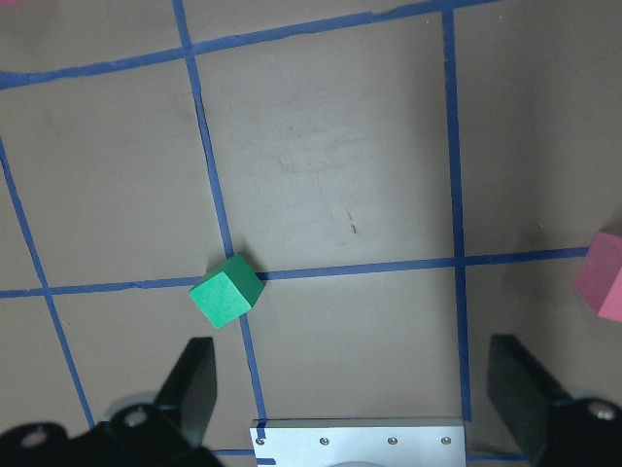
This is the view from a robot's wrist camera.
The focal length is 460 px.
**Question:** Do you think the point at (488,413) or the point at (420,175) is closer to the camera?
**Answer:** The closer one is the point at (420,175).

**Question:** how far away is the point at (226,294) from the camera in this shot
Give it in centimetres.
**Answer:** Roughly 44.8 cm.

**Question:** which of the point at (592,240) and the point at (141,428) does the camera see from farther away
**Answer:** That's the point at (592,240).

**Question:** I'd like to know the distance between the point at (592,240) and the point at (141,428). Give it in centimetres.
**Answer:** Looks like 45.0 cm.

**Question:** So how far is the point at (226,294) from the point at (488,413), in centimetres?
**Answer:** Roughly 32.1 cm in a straight line.

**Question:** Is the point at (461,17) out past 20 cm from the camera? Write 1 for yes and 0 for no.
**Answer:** 1

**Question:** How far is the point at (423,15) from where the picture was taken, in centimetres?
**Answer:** It's roughly 39.2 cm from the lens.

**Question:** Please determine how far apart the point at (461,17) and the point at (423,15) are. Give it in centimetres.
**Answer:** They're about 3.2 cm apart.

